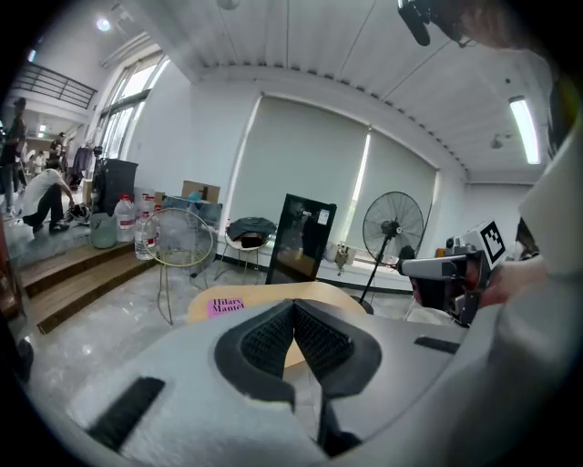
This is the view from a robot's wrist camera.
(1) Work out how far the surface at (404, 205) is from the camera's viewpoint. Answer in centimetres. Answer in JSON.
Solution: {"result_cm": 120.6}
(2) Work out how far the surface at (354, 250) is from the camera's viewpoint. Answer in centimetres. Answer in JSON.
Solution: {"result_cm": 188.1}
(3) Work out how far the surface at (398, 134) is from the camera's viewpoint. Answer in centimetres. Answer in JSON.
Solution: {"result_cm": 163.4}
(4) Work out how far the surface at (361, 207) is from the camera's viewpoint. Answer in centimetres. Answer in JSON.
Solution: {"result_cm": 195.5}
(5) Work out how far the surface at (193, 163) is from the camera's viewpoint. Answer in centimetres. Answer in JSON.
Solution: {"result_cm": 155.8}
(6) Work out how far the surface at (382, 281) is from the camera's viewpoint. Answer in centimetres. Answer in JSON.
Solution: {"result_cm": 198.6}
